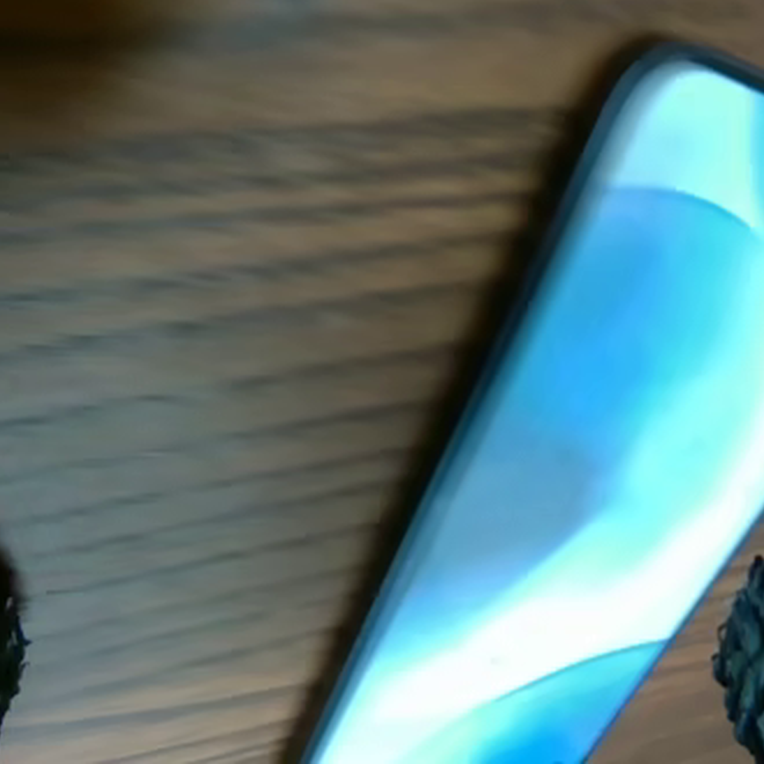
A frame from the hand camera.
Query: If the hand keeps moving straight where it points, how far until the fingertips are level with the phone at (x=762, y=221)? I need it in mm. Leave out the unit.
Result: 28
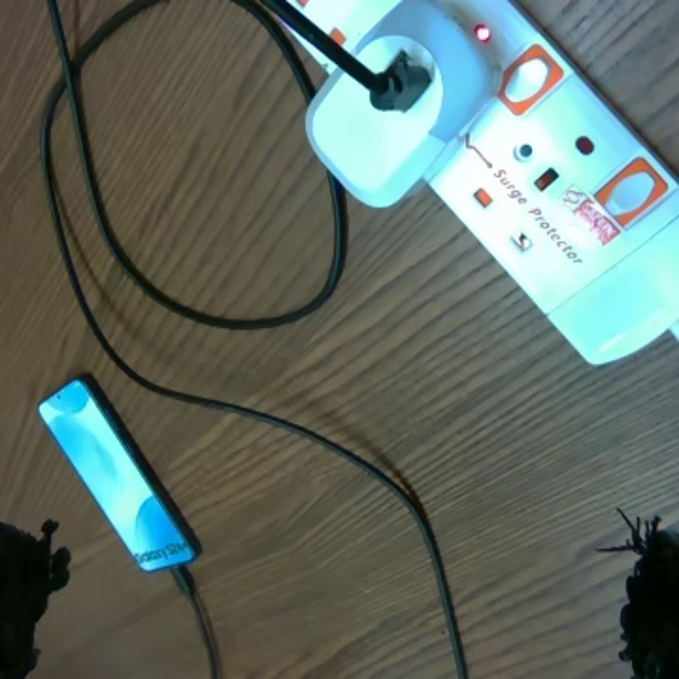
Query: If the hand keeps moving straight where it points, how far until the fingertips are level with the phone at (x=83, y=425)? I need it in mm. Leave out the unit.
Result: 308
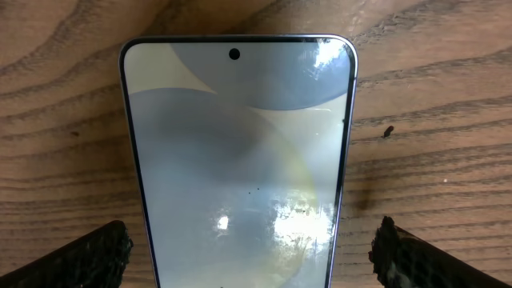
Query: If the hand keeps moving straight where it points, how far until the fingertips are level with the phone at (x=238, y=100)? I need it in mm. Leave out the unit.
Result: 12
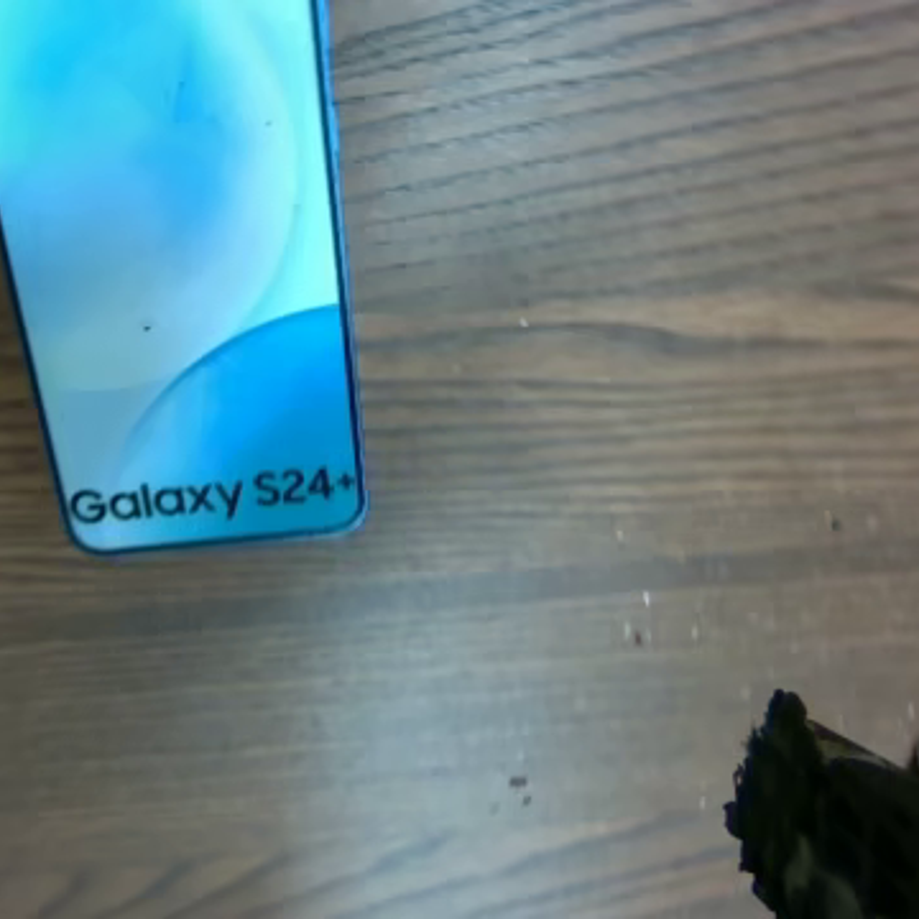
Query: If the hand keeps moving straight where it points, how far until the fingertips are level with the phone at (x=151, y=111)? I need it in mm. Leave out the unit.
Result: 115
